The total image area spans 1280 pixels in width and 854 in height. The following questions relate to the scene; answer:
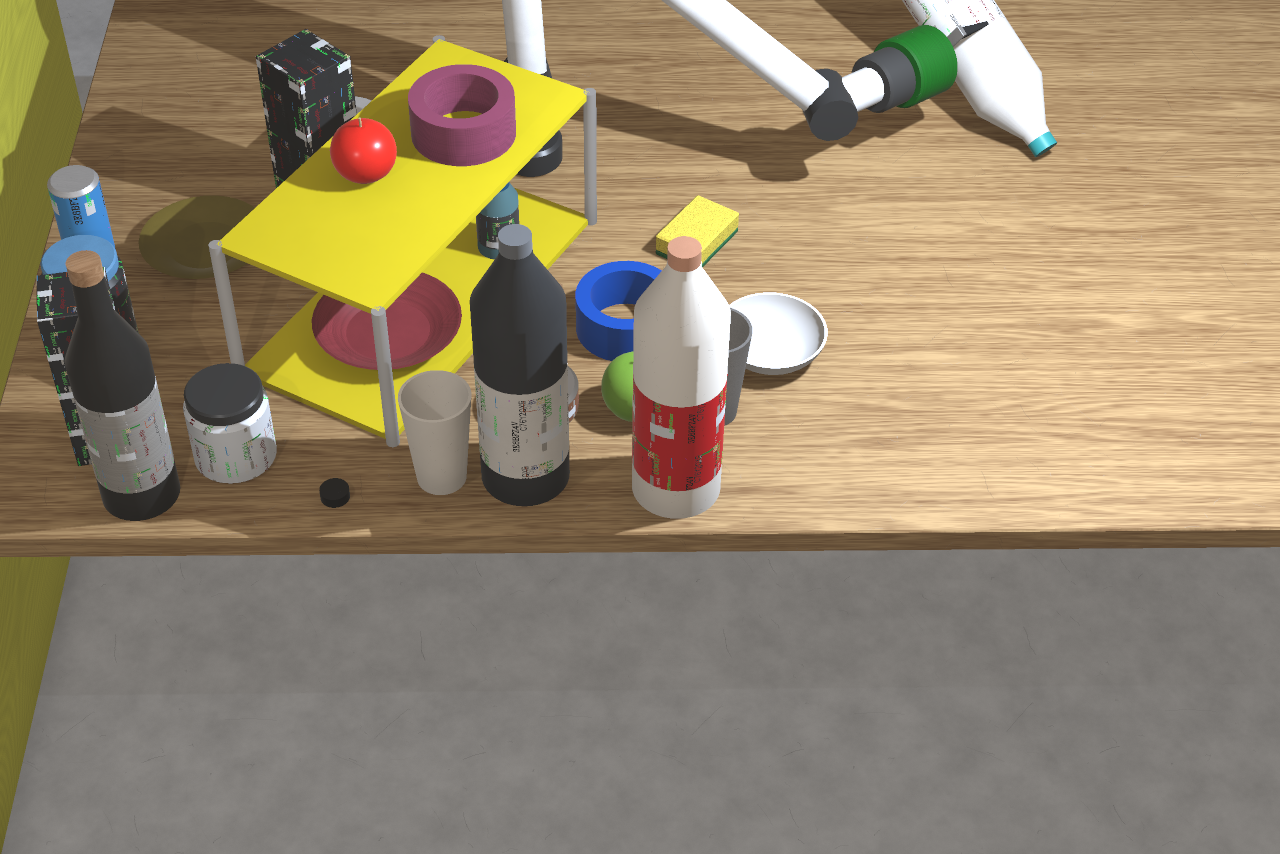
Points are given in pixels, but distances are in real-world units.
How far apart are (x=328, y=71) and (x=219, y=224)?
236mm

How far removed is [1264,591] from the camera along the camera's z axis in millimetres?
2678

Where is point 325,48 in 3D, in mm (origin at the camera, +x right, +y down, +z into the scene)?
(-338, -407, 2141)

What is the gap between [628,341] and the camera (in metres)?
2.073

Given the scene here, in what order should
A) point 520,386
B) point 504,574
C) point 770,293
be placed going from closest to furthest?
1. point 520,386
2. point 770,293
3. point 504,574

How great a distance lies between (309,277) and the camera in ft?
6.277

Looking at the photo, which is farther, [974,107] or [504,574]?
[504,574]

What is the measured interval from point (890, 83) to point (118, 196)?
884 mm

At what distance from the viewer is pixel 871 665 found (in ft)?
8.481

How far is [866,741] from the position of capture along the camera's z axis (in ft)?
8.210

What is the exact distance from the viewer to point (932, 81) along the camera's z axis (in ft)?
7.396

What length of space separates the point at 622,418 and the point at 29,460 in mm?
594

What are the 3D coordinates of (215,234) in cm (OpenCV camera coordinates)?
(-47.4, -21.5, 222.4)

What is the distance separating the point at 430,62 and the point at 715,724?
91.0cm

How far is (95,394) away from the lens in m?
1.810

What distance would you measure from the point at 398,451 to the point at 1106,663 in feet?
3.515

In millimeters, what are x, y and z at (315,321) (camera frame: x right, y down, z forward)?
(-340, -111, 2090)

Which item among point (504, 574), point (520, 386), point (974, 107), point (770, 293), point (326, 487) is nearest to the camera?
point (520, 386)

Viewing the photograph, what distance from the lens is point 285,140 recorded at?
86.04 inches

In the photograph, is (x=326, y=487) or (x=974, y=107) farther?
(x=974, y=107)

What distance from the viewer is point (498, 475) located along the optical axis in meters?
1.932

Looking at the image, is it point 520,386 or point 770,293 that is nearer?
point 520,386

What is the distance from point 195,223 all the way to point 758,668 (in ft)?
2.999
